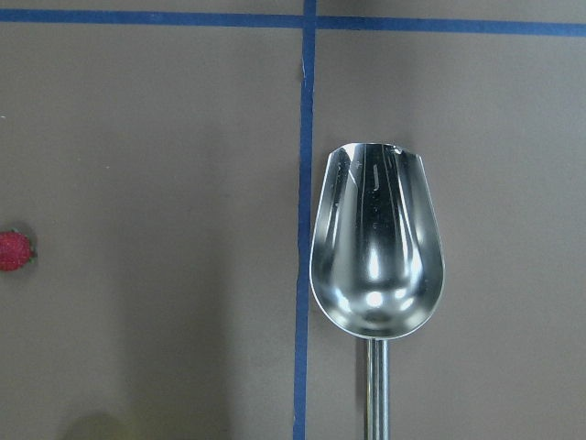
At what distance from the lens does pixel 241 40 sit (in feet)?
1.097

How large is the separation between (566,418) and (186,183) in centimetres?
37.2

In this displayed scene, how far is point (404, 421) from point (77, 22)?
16.38 inches

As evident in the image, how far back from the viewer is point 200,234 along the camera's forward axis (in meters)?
0.341

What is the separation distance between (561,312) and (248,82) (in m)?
0.318

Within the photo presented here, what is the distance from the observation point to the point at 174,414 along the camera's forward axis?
349mm

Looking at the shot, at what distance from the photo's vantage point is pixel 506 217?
34.5 cm

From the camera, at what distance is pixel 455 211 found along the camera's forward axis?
345mm

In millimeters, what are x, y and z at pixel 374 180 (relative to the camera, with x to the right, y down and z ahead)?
(63, -30, 328)

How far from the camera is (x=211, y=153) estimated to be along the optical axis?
1.110 feet

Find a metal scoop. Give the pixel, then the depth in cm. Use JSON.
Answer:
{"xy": [376, 247], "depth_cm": 32.4}

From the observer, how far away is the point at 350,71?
33.7cm

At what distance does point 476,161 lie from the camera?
34.3 cm

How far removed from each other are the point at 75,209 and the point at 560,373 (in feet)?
1.381

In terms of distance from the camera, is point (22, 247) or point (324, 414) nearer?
point (22, 247)

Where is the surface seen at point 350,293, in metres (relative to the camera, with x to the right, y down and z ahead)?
(0.043, 0.058, 0.324)
